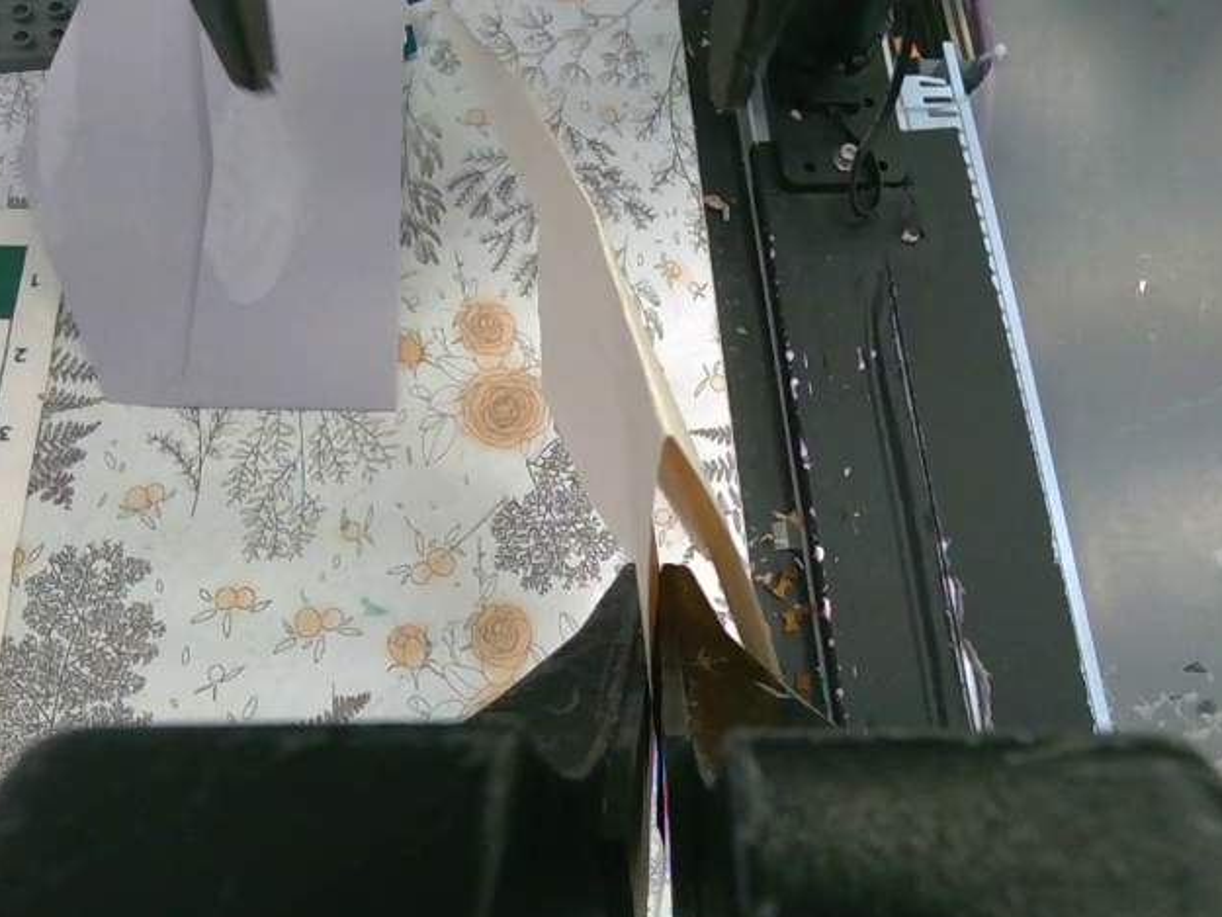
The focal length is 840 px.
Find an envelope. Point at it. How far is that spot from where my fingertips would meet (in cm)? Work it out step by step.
Where the fingertips would meet: pixel (658, 584), depth ≈ 14.9 cm
Envelope: pixel (214, 194), depth ≈ 37.8 cm
Forward = object depth - fingertip depth = 37.8 - 14.9 = 22.9 cm
Right of the fingertips ≈ -20.5 cm
Down from the fingertips ≈ -14.8 cm
Total distance = √(forward² + right² + down²) = √(22.9² + (-20.5)² + (-14.8)²) = 34.1 cm
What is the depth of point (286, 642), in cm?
35.8
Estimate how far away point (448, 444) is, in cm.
39.0
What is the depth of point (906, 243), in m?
0.442
